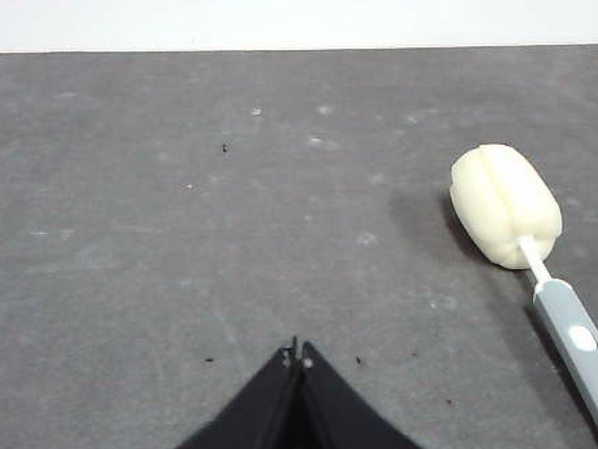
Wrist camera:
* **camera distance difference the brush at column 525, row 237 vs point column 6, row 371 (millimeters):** 57
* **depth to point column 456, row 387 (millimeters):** 283
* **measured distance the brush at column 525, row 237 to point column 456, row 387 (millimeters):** 107
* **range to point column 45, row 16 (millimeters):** 680
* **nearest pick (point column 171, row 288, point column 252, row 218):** point column 171, row 288
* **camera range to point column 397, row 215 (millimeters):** 414
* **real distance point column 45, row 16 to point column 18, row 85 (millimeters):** 106
